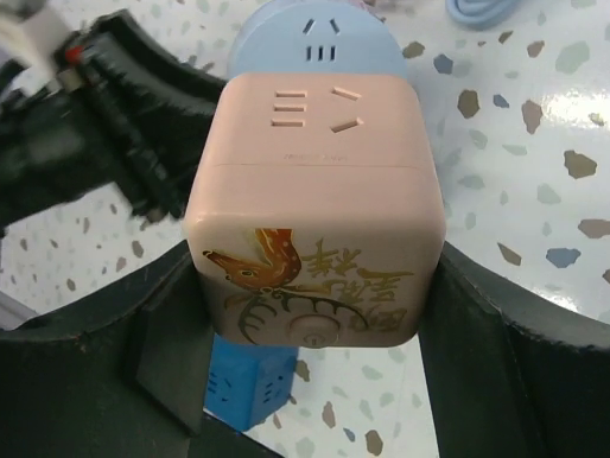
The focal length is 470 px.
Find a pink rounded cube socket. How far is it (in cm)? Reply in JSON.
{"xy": [316, 229], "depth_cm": 9.7}
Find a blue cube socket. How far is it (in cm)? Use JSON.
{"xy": [249, 383], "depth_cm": 33.8}
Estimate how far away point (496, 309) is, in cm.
8.1
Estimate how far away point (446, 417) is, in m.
0.106
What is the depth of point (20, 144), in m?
0.235
